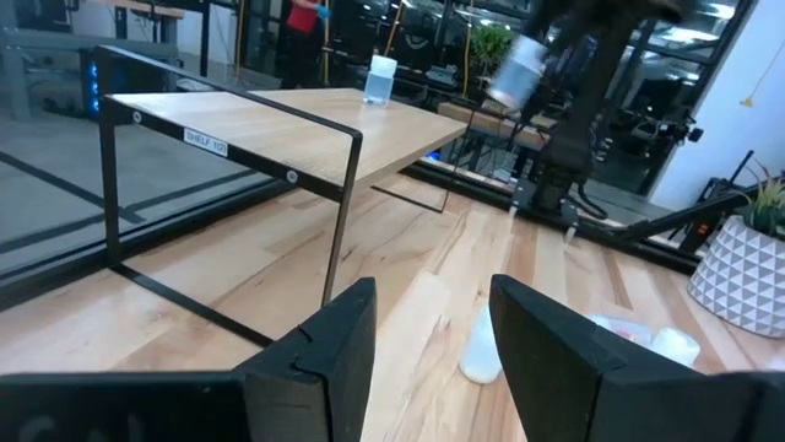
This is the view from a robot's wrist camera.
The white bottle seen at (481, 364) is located 0.24 meters from the end effector's fingertips.
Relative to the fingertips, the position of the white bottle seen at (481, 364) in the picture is lower.
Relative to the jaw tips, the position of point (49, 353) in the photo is lower.
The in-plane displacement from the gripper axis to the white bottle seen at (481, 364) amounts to 0.06 meters to the right and 0.16 meters down.
